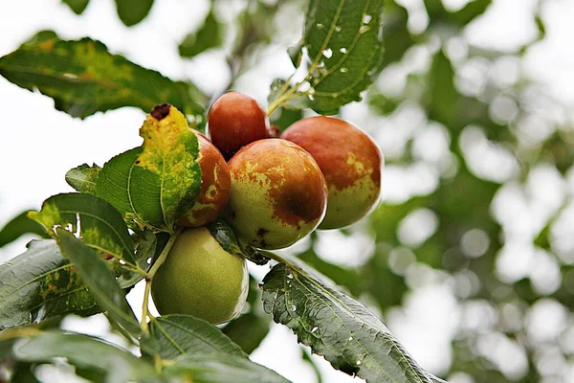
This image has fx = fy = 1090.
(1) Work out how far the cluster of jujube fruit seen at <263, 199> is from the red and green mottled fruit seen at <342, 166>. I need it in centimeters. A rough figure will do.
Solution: 4cm
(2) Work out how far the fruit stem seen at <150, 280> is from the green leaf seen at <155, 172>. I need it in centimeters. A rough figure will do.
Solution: 3cm
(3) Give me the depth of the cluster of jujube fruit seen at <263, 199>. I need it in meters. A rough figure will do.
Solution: 0.34m
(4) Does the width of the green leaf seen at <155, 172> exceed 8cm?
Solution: Nope
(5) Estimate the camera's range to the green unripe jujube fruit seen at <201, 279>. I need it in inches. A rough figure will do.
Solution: 13in
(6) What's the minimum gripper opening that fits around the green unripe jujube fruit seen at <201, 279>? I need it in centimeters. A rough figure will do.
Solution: 3cm
